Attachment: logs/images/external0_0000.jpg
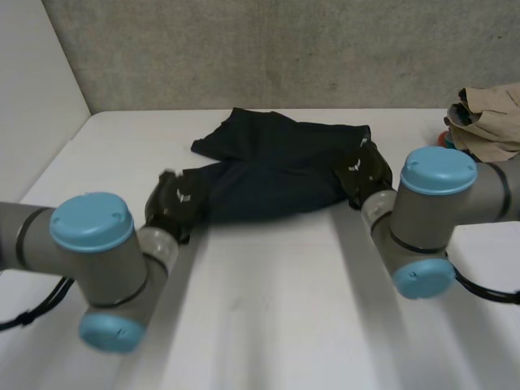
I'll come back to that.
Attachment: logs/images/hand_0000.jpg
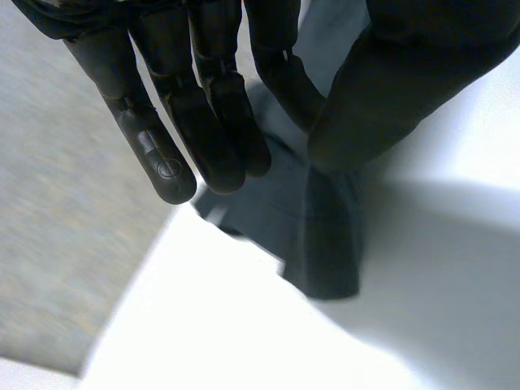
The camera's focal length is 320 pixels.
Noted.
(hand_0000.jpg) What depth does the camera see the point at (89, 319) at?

around 0.606 metres

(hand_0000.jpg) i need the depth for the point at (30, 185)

around 0.542 metres

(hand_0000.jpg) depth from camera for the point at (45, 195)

around 0.552 metres

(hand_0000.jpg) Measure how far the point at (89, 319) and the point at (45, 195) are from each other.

around 0.249 metres

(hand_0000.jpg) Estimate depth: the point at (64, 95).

around 0.547 metres

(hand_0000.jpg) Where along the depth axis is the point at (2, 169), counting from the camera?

around 0.523 metres

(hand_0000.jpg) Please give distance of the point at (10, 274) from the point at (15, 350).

around 0.139 metres

